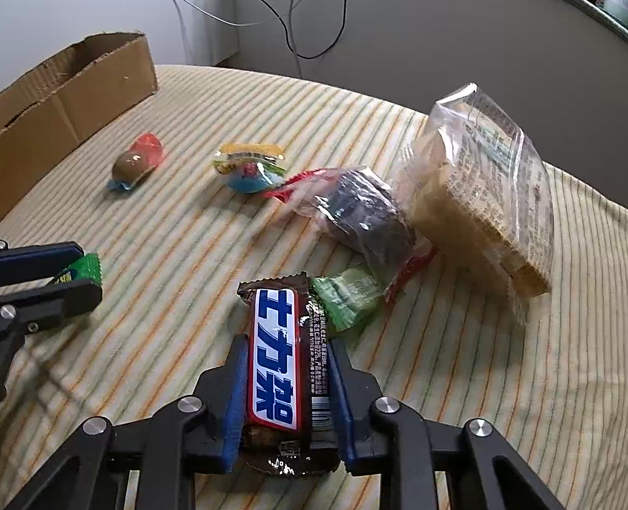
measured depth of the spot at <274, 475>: 0.098 meters
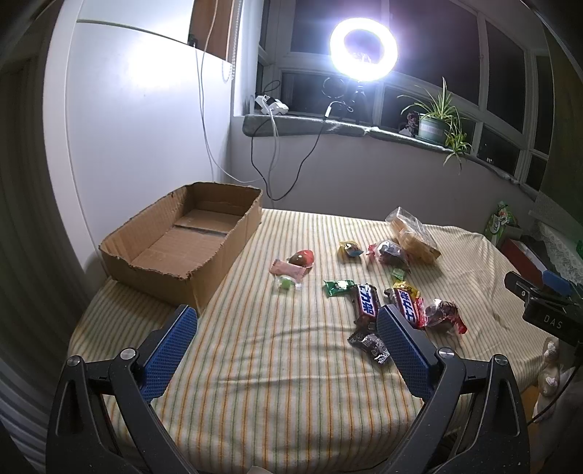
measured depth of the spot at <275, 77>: 1.170 meters
